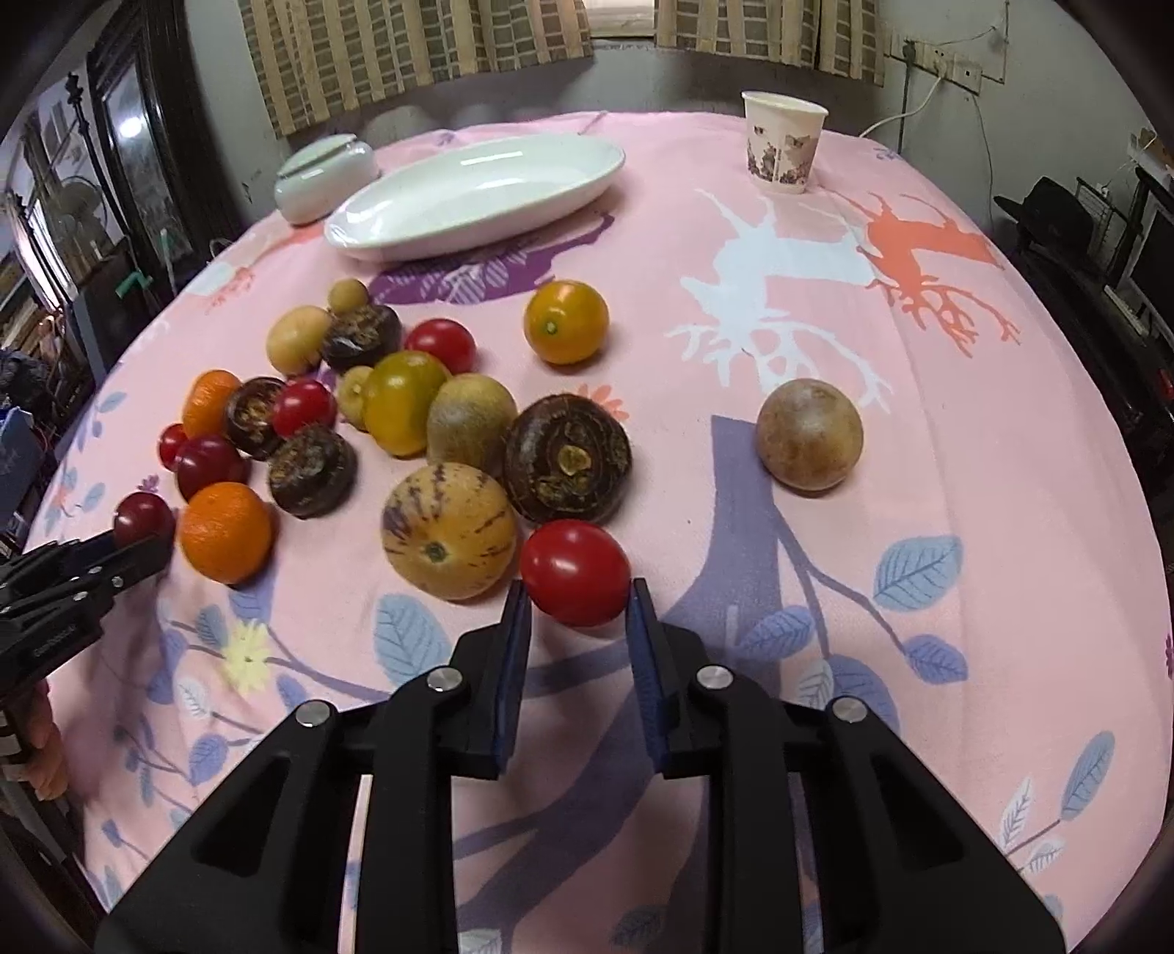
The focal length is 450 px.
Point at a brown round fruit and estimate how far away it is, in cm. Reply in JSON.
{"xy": [809, 434], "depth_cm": 13.4}
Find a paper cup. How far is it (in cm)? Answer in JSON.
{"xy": [781, 141], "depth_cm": 25.6}
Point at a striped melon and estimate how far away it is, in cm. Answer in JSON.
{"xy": [447, 529], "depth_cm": 12.1}
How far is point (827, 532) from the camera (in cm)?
14.0
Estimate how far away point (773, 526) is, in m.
0.145
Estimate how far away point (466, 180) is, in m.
0.365
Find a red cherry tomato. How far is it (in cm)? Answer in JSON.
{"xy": [577, 561], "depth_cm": 11.0}
